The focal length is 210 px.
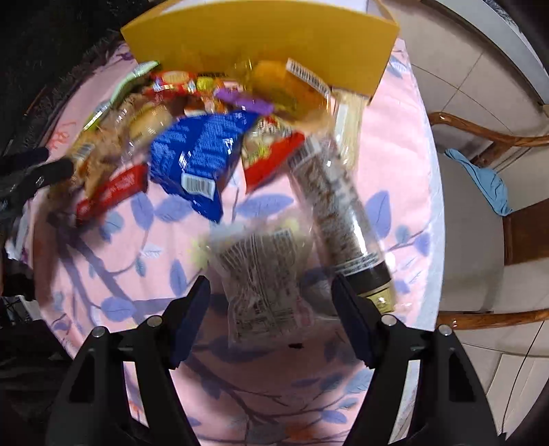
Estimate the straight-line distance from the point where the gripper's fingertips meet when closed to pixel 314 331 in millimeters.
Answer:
62

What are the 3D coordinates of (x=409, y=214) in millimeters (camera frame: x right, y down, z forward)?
(132, -10, 171)

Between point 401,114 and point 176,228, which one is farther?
point 401,114

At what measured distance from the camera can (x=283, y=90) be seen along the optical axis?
156 millimetres

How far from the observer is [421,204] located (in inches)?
6.78

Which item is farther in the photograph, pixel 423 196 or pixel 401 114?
pixel 401 114

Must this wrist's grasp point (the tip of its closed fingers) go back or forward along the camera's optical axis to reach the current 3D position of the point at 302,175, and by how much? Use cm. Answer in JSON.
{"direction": "forward", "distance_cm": 2.4}

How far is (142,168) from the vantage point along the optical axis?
0.610 feet

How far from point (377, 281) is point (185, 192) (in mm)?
165

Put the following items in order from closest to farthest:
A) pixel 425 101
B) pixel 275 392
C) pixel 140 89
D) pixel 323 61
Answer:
1. pixel 275 392
2. pixel 323 61
3. pixel 140 89
4. pixel 425 101

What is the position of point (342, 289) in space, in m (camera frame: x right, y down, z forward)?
(0.034, 0.032, 0.097)

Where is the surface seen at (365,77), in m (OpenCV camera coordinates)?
(0.098, -0.155, 0.165)

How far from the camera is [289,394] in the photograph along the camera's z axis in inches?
5.34

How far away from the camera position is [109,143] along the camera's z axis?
170 millimetres

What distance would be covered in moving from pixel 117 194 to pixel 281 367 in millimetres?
228

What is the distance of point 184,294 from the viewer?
0.163 meters

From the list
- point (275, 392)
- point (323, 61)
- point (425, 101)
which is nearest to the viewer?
point (275, 392)

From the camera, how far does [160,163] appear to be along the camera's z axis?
16.0 centimetres

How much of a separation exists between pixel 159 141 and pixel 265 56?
14.2 centimetres

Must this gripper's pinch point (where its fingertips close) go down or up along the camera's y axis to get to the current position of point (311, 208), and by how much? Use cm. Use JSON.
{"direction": "up", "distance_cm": 4.8}

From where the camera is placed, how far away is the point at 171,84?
0.527 ft

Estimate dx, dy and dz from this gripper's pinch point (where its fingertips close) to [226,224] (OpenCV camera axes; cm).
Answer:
(-4.0, -3.7, 4.7)

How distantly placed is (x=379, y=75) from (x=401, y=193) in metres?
0.126

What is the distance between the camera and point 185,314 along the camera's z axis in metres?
0.077

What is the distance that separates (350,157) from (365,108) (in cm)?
9.9

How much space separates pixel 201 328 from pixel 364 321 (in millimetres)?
134

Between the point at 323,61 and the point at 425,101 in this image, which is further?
the point at 425,101
